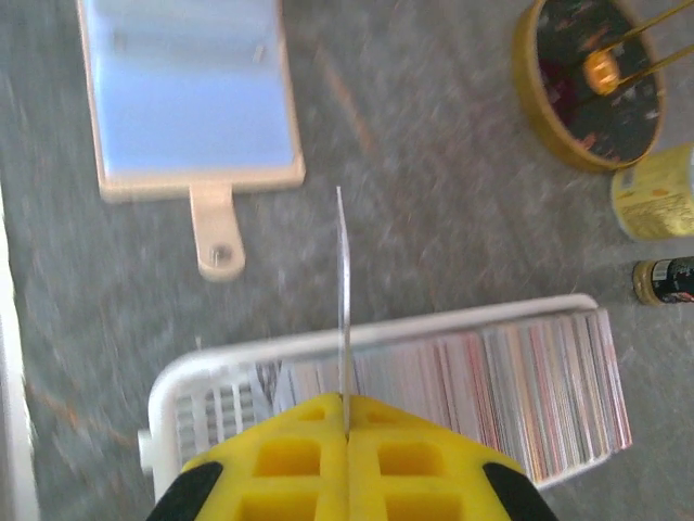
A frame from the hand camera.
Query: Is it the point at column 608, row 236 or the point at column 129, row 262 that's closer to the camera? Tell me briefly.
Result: Should be the point at column 129, row 262.
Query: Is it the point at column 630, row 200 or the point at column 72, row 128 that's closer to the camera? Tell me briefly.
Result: Should be the point at column 72, row 128.
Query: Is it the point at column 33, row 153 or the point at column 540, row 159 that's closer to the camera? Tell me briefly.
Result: Should be the point at column 33, row 153.
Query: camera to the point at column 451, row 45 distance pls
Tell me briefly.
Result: Approximately 0.304 metres.
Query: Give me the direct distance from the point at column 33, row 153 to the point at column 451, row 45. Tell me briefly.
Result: About 0.267 metres apart.
